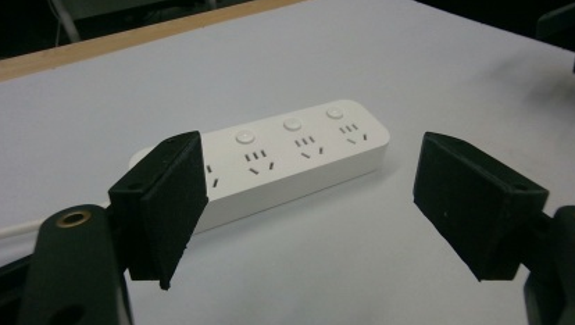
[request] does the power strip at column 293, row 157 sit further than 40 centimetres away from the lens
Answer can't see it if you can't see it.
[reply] no
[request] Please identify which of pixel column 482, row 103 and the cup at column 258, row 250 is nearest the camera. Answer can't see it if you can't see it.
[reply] can't see it
